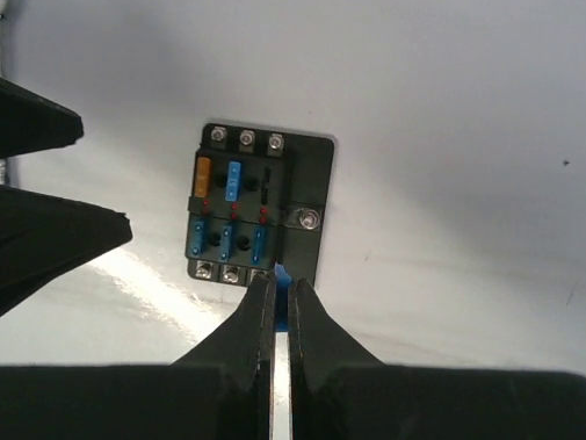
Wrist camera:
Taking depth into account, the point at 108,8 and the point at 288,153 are twelve centimetres apart.
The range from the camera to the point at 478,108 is twenty-three centimetres.
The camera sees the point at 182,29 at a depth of twenty-four centimetres.
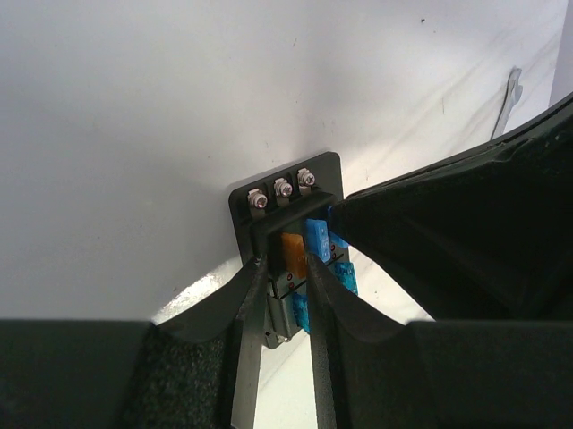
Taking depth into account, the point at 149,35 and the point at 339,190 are twelve centimetres apart.
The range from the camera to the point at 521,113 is forty-one centimetres.
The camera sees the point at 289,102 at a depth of sixteen centimetres.
